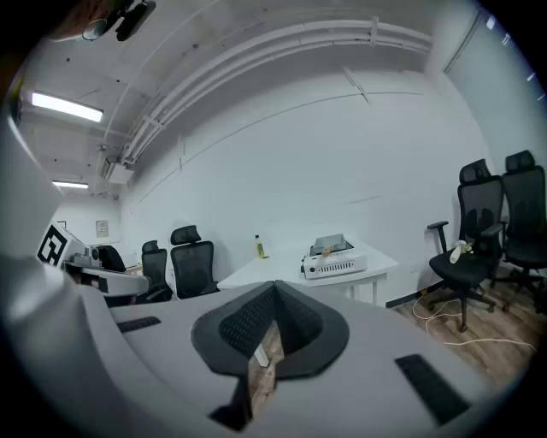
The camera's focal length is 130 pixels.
A string stretched from point [329, 281] to point [160, 193] would measure 2.99 metres.
Between point [159, 243] and point [204, 219], the distance is 1.52 metres.
In this image, the depth of point [204, 219] is roughly 1.54 metres.
Of point [229, 132] and point [159, 243], the one sitting further away is point [159, 243].
In this image, the depth of point [343, 130] is roughly 1.00 metres.
In this image, the depth of point [160, 193] is roughly 2.00 metres.
Point [329, 281] lies at roughly 0.49 metres from the camera.
Point [171, 193] appears at a camera distance of 1.84 metres.
